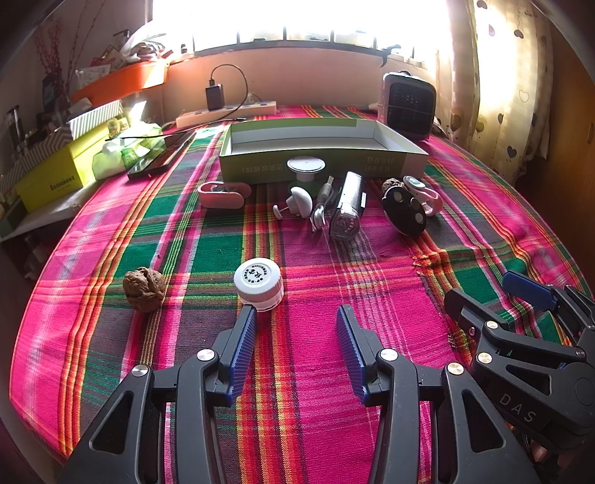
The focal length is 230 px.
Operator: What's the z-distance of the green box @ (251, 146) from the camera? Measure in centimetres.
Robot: Its depth is about 30.5 cm.
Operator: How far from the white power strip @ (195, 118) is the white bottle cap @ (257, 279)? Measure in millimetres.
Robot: Approximately 530 mm.
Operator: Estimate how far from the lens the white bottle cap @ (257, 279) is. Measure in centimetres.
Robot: Its depth is about 12.3 cm.
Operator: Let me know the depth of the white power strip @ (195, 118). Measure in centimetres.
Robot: Approximately 45.3 cm.
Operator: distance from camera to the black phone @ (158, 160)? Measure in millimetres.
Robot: Depth: 283 mm.
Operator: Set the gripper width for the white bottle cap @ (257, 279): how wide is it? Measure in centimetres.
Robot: 2.5 cm, roughly.
